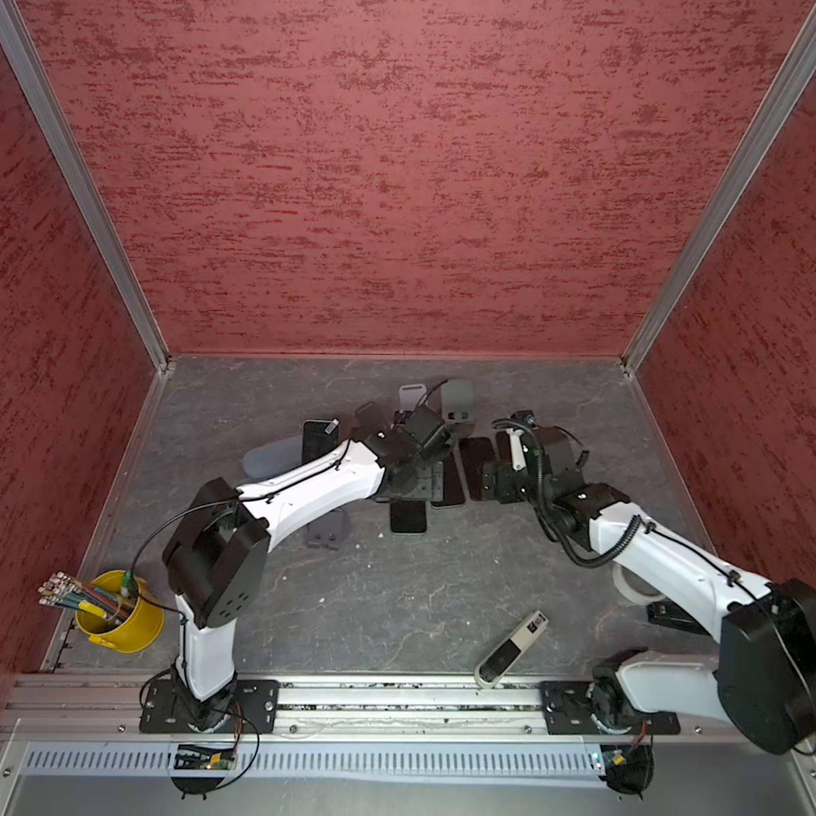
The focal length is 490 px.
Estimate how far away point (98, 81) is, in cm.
79.6
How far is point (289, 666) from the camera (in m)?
0.798
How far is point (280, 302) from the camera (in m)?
1.130
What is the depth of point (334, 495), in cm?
56.7
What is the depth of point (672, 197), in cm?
94.6
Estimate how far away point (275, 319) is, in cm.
117.3
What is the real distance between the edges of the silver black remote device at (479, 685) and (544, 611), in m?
0.158
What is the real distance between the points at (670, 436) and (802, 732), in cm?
80.1
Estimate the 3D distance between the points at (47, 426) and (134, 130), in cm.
53.0
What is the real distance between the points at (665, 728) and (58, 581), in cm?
91.9
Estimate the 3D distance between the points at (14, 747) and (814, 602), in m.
1.024
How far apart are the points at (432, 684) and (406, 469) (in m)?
0.393
